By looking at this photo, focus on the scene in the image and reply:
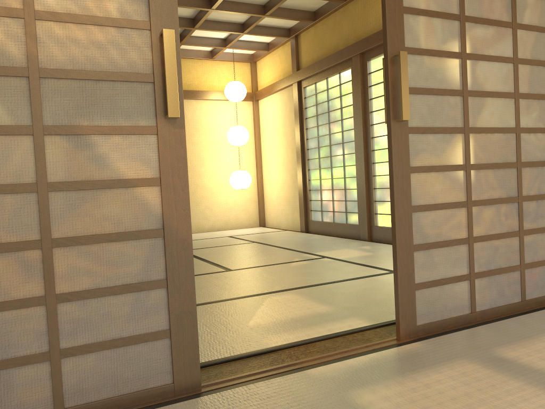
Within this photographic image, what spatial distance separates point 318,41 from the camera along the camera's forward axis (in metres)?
6.45

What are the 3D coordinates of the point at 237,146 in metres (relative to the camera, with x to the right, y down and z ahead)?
(-0.62, -1.01, 8.23)

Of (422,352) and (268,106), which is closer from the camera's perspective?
(422,352)

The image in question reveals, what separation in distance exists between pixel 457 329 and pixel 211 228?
20.1 feet

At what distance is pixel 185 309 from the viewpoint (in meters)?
1.70

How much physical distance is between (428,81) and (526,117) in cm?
70

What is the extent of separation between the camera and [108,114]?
159cm

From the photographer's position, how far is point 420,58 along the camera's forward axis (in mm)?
2177

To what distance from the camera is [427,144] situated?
7.23 feet

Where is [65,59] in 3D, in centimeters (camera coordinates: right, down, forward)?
(-67, -47, 153)

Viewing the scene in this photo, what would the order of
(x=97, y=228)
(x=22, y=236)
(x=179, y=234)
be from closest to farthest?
(x=22, y=236) → (x=97, y=228) → (x=179, y=234)

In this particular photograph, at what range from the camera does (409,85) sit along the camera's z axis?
2.15 metres

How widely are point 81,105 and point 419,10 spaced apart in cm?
154

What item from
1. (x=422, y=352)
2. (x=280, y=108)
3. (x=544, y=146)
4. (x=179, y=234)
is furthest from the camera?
(x=280, y=108)

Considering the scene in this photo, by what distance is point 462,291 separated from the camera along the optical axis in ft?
7.60

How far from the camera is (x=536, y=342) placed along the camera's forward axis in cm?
202

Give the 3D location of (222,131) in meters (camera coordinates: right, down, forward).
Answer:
(-0.86, -1.26, 8.11)

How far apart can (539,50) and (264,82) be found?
19.3ft

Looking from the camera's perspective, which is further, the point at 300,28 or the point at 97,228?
the point at 300,28

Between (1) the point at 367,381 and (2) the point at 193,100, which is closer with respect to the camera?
(1) the point at 367,381

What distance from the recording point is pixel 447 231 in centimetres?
227

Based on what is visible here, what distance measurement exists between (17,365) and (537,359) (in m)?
1.86

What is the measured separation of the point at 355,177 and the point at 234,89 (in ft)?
8.83
